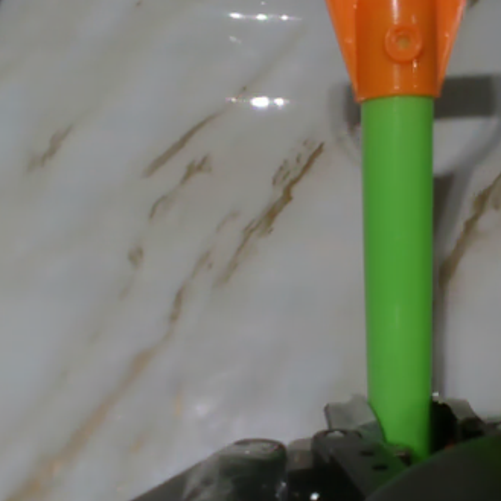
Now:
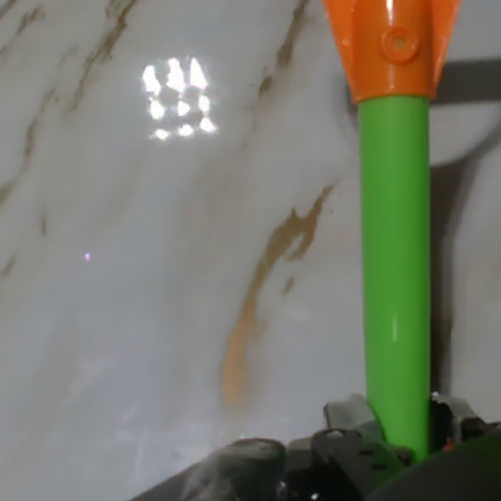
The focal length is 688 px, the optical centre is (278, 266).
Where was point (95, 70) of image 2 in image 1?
[253, 244]
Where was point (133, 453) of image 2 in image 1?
out of view
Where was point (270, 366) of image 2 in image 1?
out of view
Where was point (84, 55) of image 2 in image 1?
[245, 224]
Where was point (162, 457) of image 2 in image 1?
out of view
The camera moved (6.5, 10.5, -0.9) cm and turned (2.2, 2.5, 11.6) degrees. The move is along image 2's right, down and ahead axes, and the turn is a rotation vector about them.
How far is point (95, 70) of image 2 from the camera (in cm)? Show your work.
Same point in image 1: (253, 244)
Lens distortion: small
Without the rotation = (253, 244) rotated by (-2.2, -2.5, -11.6) degrees = (222, 279)
Disparity in y = 279 - 70 = 209 px
Pixels from centre = 279 - 266 = 13 px
Depth = (focal length * move down - pixels from centre * move ahead) / disparity = (688 * 10.5 - 13 * (-0.9)) / 209 = (7224 - (-11.7)) / 209 = 7235.7 / 209 = 34.6 cm
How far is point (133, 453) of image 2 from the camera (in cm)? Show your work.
Same point in image 1: out of view, so can't triangulate
Estimated depth ≈ 28.7 cm
